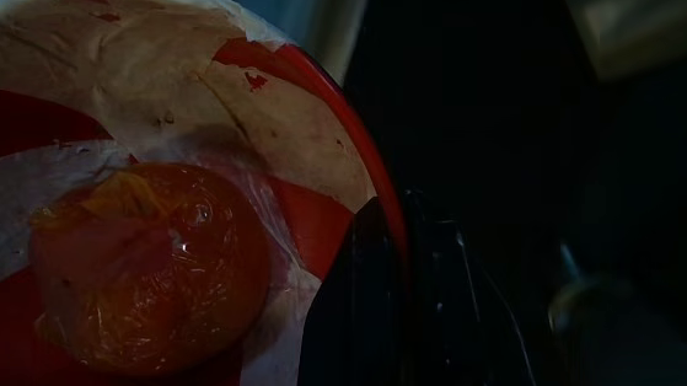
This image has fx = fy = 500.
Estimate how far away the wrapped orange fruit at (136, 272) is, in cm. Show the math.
True span ≈ 5.9 cm
Edge pixels: (40, 291), (269, 246)
Span in pixels = √((269 − 40)² + (291 − 246)²) = 233 px
Depth = focal length × true span / span in pixels = 500 × 5.9 / 233 = 12.7 cm
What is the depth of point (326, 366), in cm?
6.8
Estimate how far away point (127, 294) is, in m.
0.12
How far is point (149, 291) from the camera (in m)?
0.12
